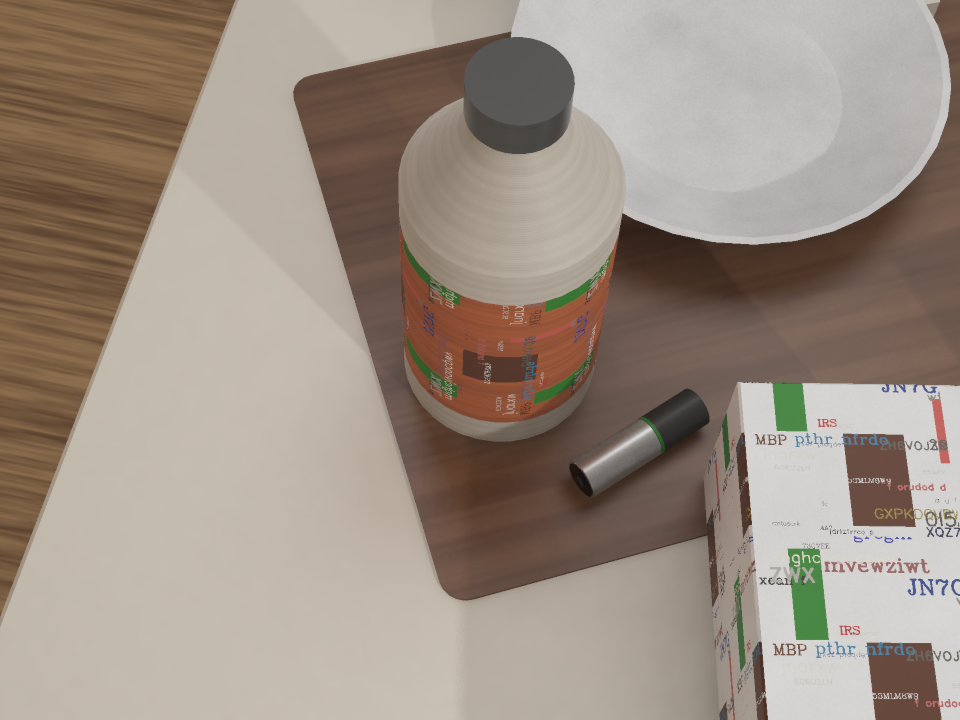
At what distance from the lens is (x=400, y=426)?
0.557m

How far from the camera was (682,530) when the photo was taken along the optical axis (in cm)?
54.1

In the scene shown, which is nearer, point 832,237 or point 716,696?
point 716,696

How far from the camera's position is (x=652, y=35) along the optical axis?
63.8cm

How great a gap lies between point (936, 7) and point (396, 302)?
252 millimetres

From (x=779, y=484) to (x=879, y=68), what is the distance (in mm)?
223

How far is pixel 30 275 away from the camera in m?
1.329

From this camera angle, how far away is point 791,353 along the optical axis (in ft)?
1.887

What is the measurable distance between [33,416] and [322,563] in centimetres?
79.2

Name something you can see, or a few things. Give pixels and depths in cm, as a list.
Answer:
- battery [639,442]: 54.1 cm

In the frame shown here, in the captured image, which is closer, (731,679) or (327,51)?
(731,679)

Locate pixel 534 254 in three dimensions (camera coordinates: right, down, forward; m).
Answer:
(0.015, -0.030, 0.458)

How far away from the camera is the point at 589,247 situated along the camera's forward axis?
46.5cm

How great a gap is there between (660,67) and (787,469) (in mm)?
215

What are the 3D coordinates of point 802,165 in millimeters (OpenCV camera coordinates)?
(122, -73, 609)

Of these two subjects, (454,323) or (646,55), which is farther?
(646,55)

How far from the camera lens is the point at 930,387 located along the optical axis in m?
0.488

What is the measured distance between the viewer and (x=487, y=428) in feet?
1.796
